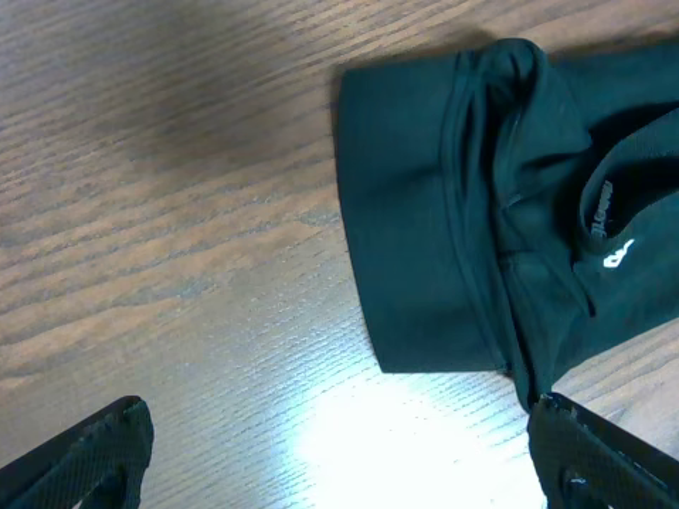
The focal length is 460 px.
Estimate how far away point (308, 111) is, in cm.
26.2
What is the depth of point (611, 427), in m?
0.07
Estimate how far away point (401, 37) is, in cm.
26.9
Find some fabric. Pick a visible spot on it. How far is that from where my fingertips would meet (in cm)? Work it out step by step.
Where the fingertips would meet: pixel (337, 418), depth ≈ 9.5 cm
Fabric: pixel (567, 189), depth ≈ 25.2 cm
Ahead = object depth - fingertip depth = 25.2 - 9.5 = 15.7 cm
Right of the fingertips ≈ 12.5 cm
Down from the fingertips ≈ -7.0 cm
Total distance = sqrt(ahead^2 + right^2 + down^2) = sqrt(15.7^2 + 12.5^2 + (-7.0)^2) = 21.3 cm
